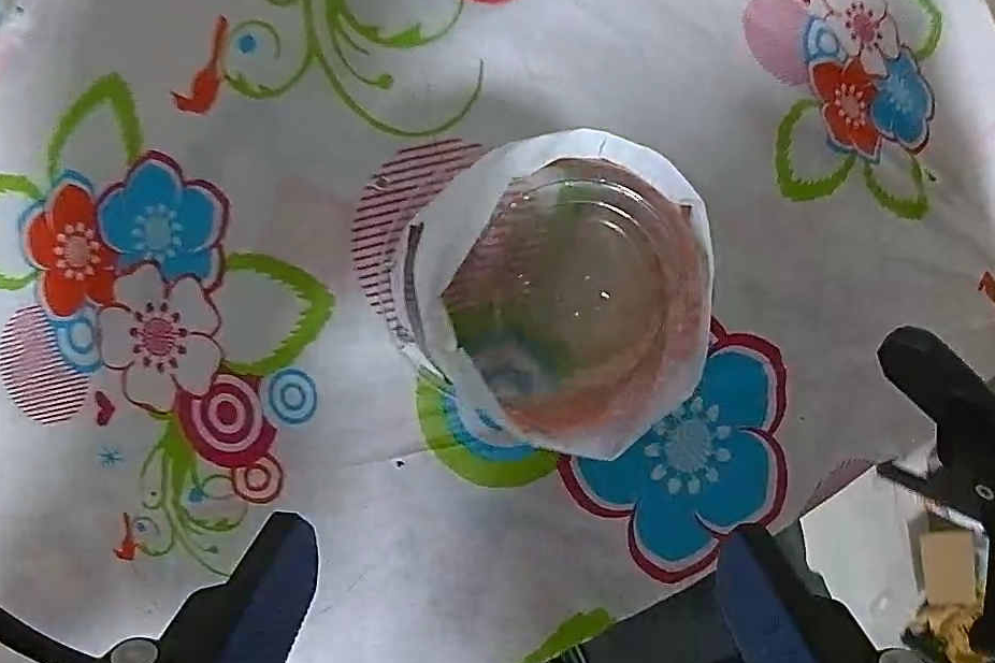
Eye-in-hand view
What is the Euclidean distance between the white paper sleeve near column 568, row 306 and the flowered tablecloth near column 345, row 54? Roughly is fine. Just about 11 cm.
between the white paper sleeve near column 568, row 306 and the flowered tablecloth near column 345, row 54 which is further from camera The flowered tablecloth, by depth.
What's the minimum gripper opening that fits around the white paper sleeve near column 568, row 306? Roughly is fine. That'd be about 6 cm.
